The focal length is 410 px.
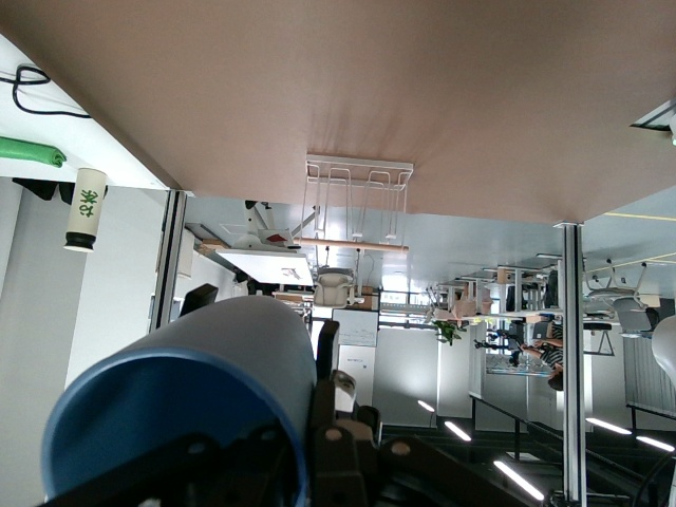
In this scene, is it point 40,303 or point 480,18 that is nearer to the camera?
point 480,18

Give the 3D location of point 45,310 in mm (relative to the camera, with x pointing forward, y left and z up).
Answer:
(2214, 1613, -300)

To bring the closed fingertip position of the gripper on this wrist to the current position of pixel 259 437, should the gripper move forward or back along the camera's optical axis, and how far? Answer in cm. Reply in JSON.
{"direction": "back", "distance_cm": 4.8}

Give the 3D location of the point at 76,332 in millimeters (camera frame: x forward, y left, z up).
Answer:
(2219, 1447, -422)

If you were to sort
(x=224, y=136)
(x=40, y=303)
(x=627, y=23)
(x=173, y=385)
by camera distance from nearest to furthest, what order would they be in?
(x=173, y=385) < (x=627, y=23) < (x=224, y=136) < (x=40, y=303)

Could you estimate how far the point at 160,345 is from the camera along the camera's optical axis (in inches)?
4.51

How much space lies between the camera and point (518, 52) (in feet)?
1.623

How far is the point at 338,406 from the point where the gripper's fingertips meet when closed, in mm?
96

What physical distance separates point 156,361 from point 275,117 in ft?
1.976

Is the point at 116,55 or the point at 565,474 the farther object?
the point at 565,474

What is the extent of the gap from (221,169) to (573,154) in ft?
2.454

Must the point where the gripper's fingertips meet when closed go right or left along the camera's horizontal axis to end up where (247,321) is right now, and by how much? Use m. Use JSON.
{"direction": "left", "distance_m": 0.022}

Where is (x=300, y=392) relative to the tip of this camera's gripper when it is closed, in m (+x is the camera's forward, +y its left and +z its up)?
(-0.030, 0.002, 0.015)

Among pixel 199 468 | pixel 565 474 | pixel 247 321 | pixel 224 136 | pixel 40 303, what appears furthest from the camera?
pixel 40 303

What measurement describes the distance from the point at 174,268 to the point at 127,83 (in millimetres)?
585

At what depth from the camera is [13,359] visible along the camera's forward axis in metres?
2.176

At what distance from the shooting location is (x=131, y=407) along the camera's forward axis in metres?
0.157

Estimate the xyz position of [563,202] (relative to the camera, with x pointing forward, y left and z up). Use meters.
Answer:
(1.005, -0.551, 0.131)

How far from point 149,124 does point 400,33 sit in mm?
514

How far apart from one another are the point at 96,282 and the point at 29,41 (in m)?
2.143

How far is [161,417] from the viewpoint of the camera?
0.548ft

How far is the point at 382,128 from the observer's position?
71.1 cm

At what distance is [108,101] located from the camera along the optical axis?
2.258ft

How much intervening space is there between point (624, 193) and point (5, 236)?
279.0 cm

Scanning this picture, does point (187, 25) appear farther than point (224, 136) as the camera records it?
No

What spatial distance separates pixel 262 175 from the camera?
992mm

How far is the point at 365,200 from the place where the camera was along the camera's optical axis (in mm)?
1068
